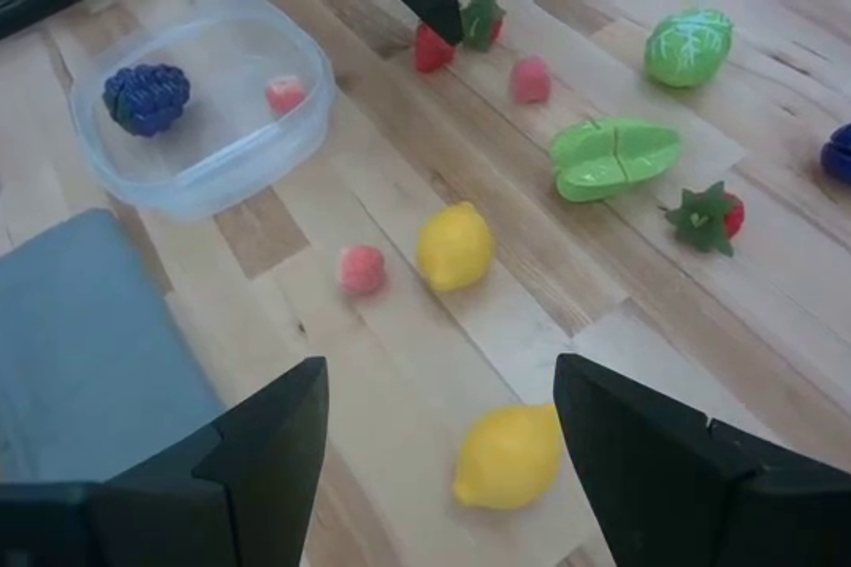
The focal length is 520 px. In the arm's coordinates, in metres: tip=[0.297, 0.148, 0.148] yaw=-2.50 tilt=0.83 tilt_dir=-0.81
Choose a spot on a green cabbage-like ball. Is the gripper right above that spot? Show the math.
Green cabbage-like ball: at (687, 46)
Where the gripper would land: (456, 463)
Gap right in the picture ≈ 0.158 m
Gap up in the picture ≈ 0.249 m
Picture right, in the arm's axes = (cos(yaw), sin(yaw)) = (cos(-2.50), sin(-2.50)) = (-0.801, -0.598)
Picture up, in the arm's axes = (-sin(yaw), cos(yaw)) = (0.598, -0.801)
Move = gap right × picture right + gap up × picture up = 0.158 × (-0.801, -0.598) + 0.249 × (0.598, -0.801) = (0.022, -0.294) m
New position = tip + move = (0.297, 0.148) + (0.022, -0.294) = (0.319, -0.146) m
Distance to move = √(0.022² + (-0.294)²) = 0.295 m
Lined up (within 0.02 m)? 0.295 ≥ 0.02, so no
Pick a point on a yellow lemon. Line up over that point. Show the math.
Yellow lemon: at (512, 446)
Where the gripper would land: (456, 463)
Gap right in the picture ≈ 0.024 m
Gap up in the picture ≈ 0.006 m
Picture right, in the arm's axes = (cos(yaw), sin(yaw)) = (cos(-2.50), sin(-2.50)) = (-0.801, -0.598)
Picture up, in the arm's axes = (-sin(yaw), cos(yaw)) = (0.598, -0.801)
Move = gap right × picture right + gap up × picture up = 0.024 × (-0.801, -0.598) + 0.006 × (0.598, -0.801) = (-0.016, -0.019) m
New position = tip + move = (0.297, 0.148) + (-0.016, -0.019) = (0.281, 0.129) m
Distance to move = √((-0.016)² + (-0.019)²) = 0.025 m
Lined up before moving (within 0.02 m)? 0.025 ≥ 0.02, so no
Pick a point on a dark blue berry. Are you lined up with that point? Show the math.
Dark blue berry: at (145, 96)
Where the gripper would land: (456, 463)
Gap right in the picture ≈ -0.207 m
Gap up in the picture ≈ 0.248 m
Picture right, in the arm's axes = (cos(yaw), sin(yaw)) = (cos(-2.50), sin(-2.50)) = (-0.801, -0.598)
Picture up, in the arm's axes = (-sin(yaw), cos(yaw)) = (0.598, -0.801)
Move = gap right × picture right + gap up × picture up = -0.207 × (-0.801, -0.598) + 0.248 × (0.598, -0.801) = (0.314, -0.075) m
New position = tip + move = (0.297, 0.148) + (0.314, -0.075) = (0.611, 0.073) m
Distance to move = √(0.314² + (-0.075)²) = 0.323 m
Lined up (within 0.02 m)? 0.323 ≥ 0.02, so no
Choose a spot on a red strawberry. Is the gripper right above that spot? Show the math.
Red strawberry: at (432, 49)
Where the gripper would land: (456, 463)
Gap right in the picture ≈ -0.004 m
Gap up in the picture ≈ 0.294 m
Picture right, in the arm's axes = (cos(yaw), sin(yaw)) = (cos(-2.50), sin(-2.50)) = (-0.801, -0.598)
Picture up, in the arm's axes = (-sin(yaw), cos(yaw)) = (0.598, -0.801)
Move = gap right × picture right + gap up × picture up = -0.004 × (-0.801, -0.598) + 0.294 × (0.598, -0.801) = (0.179, -0.233) m
New position = tip + move = (0.297, 0.148) + (0.179, -0.233) = (0.476, -0.085) m
Distance to move = √(0.179² + (-0.233)²) = 0.294 m
Lined up (within 0.02 m)? 0.294 ≥ 0.02, so no
